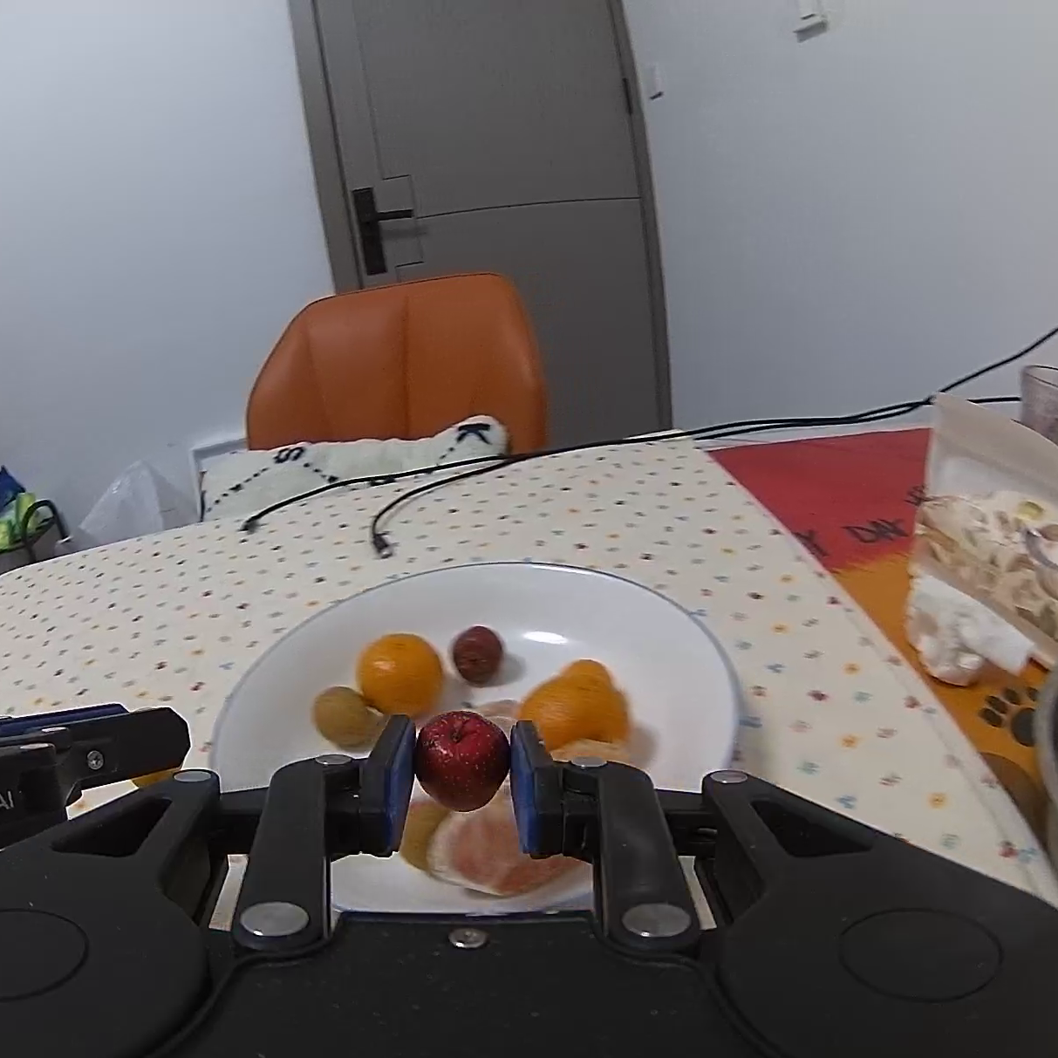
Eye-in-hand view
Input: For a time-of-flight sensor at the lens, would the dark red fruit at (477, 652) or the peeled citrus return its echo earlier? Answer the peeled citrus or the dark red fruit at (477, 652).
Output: the peeled citrus
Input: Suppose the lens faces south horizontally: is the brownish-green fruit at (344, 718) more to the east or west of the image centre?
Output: east
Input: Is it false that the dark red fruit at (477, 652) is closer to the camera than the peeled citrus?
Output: yes
